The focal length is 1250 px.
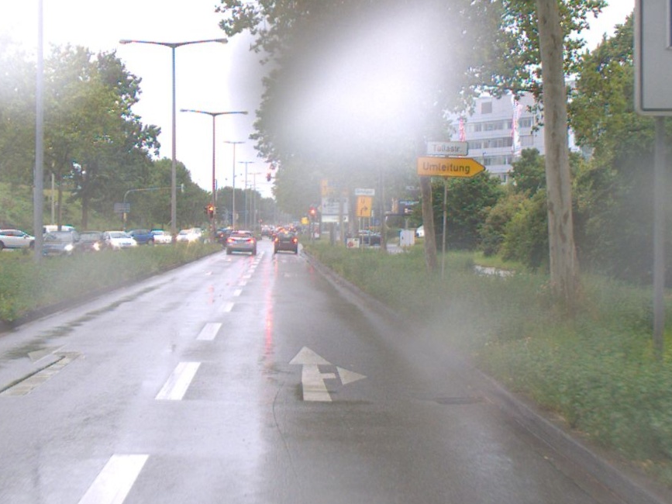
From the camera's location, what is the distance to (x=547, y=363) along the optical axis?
10.7 meters

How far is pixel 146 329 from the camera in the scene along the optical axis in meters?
18.3

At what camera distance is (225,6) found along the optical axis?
108ft

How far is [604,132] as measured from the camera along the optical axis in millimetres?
10277

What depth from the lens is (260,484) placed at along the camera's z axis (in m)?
7.69

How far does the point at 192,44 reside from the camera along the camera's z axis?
60.4 meters

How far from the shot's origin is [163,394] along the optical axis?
37.9 feet

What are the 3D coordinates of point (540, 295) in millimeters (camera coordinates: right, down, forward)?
(3045, 617, 18748)

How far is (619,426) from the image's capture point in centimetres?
825

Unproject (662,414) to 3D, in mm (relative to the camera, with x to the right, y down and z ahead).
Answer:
(1908, 904, 7410)

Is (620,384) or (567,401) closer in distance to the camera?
(620,384)

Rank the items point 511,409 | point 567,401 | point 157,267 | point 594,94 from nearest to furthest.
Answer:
1. point 567,401
2. point 594,94
3. point 511,409
4. point 157,267

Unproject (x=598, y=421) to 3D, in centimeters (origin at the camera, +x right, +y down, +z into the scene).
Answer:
(178, 109, 856)

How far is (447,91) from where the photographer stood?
29.7m

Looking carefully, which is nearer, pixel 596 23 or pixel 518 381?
pixel 596 23

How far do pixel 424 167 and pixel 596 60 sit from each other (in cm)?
1241

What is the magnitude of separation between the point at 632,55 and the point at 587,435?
3.11 m

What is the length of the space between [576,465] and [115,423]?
3.51 metres

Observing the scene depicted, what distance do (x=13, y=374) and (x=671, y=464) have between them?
7.48 m

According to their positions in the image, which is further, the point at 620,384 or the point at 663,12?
the point at 663,12

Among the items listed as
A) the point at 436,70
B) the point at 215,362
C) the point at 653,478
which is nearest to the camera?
the point at 653,478

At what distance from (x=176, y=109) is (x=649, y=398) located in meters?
53.9

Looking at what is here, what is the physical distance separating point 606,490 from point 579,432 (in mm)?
1160
